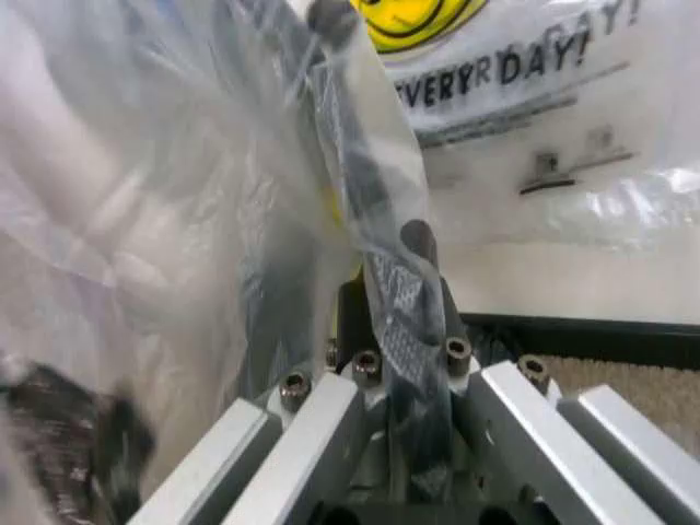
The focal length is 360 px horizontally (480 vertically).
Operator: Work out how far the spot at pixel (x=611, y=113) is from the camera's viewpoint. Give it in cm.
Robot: 23.9
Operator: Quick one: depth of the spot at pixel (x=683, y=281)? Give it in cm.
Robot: 35.6
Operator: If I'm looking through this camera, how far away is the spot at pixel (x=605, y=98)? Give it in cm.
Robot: 23.6
